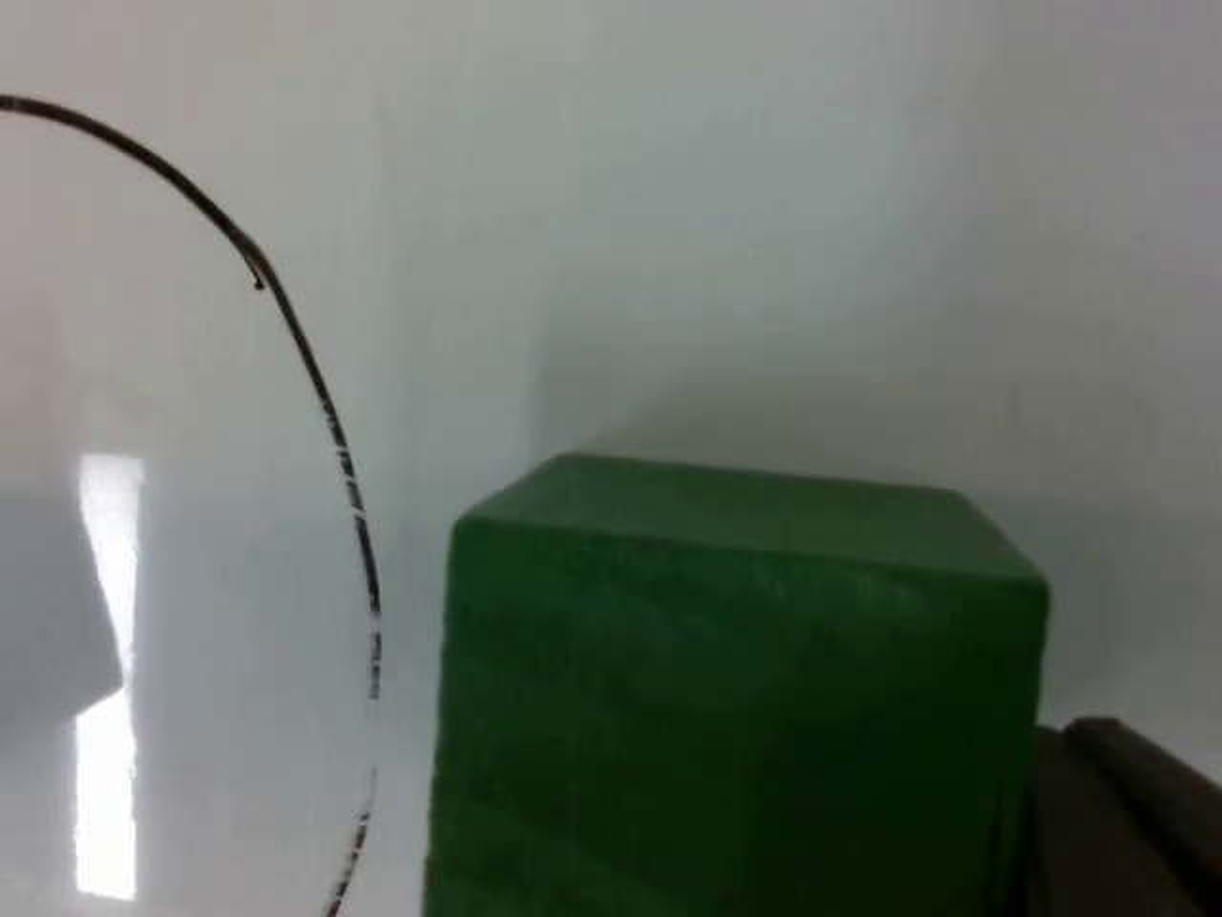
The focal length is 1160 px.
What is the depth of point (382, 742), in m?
0.158
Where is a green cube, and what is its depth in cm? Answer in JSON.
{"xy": [739, 692], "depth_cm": 9.5}
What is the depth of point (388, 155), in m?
0.148
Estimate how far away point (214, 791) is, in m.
0.164
